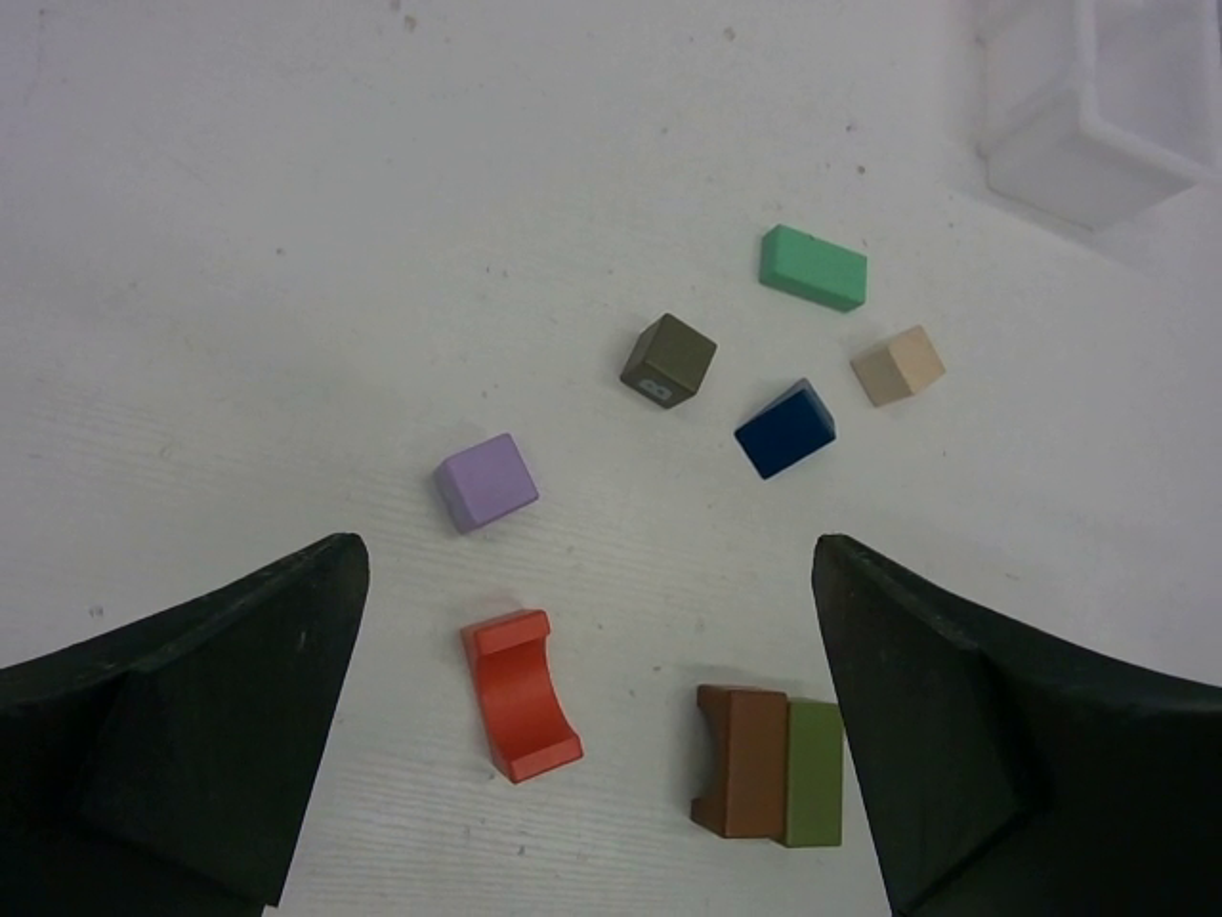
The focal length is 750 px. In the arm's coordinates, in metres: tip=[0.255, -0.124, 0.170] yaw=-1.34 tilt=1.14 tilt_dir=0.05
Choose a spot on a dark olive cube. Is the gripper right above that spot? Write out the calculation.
Dark olive cube: at (671, 358)
Spot straight below the gripper: (447, 627)
Offset right in the image ≈ 0.086 m
Offset up in the image ≈ 0.117 m
Image right, in the arm's axes = (cos(yaw), sin(yaw)) = (cos(-1.34), sin(-1.34)) = (0.229, -0.973)
Image up, in the arm's axes = (-sin(yaw), cos(yaw)) = (0.973, 0.229)
Move = offset right · image right + offset up · image up = 0.086 · (0.229, -0.973) + 0.117 · (0.973, 0.229) = (0.134, -0.057) m
Target = tip + move = (0.255, -0.124) + (0.134, -0.057) = (0.389, -0.181) m
Length of the move = √(0.134² + (-0.057)²) = 0.146 m
Lined up (within 0.02 m)? 0.146 ≥ 0.02, so no
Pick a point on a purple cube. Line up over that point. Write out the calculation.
Purple cube: at (485, 480)
Spot straight below the gripper: (447, 627)
Offset right in the image ≈ 0.007 m
Offset up in the image ≈ 0.055 m
Image right, in the arm's axes = (cos(yaw), sin(yaw)) = (cos(-1.34), sin(-1.34)) = (0.229, -0.973)
Image up, in the arm's axes = (-sin(yaw), cos(yaw)) = (0.973, 0.229)
Move = offset right · image right + offset up · image up = 0.007 · (0.229, -0.973) + 0.055 · (0.973, 0.229) = (0.055, 0.006) m
Target = tip + move = (0.255, -0.124) + (0.055, 0.006) = (0.310, -0.118) m
Length of the move = √(0.055² + 0.006²) = 0.055 m
Lined up before moving (within 0.02 m)? 0.055 ≥ 0.02, so no
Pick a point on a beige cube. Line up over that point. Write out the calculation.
Beige cube: at (898, 365)
Spot straight below the gripper: (447, 627)
Offset right in the image ≈ 0.216 m
Offset up in the image ≈ 0.134 m
Image right, in the arm's axes = (cos(yaw), sin(yaw)) = (cos(-1.34), sin(-1.34)) = (0.229, -0.973)
Image up, in the arm's axes = (-sin(yaw), cos(yaw)) = (0.973, 0.229)
Move = offset right · image right + offset up · image up = 0.216 · (0.229, -0.973) + 0.134 · (0.973, 0.229) = (0.180, -0.179) m
Target = tip + move = (0.255, -0.124) + (0.180, -0.179) = (0.435, -0.303) m
Length of the move = √(0.180² + (-0.179)²) = 0.254 m
Lined up before moving (within 0.02 m)? 0.254 ≥ 0.02, so no
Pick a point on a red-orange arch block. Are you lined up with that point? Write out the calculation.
Red-orange arch block: at (522, 694)
Spot straight below the gripper: (447, 627)
Offset right in the image ≈ 0.030 m
Offset up in the image ≈ -0.027 m
Image right, in the arm's axes = (cos(yaw), sin(yaw)) = (cos(-1.34), sin(-1.34)) = (0.229, -0.973)
Image up, in the arm's axes = (-sin(yaw), cos(yaw)) = (0.973, 0.229)
Move = offset right · image right + offset up · image up = 0.030 · (0.229, -0.973) + (-0.027) · (0.973, 0.229) = (-0.019, -0.035) m
Target = tip + move = (0.255, -0.124) + (-0.019, -0.035) = (0.236, -0.159) m
Length of the move = √((-0.019)² + (-0.035)²) = 0.040 m
Lined up (within 0.02 m)? 0.040 ≥ 0.02, so no
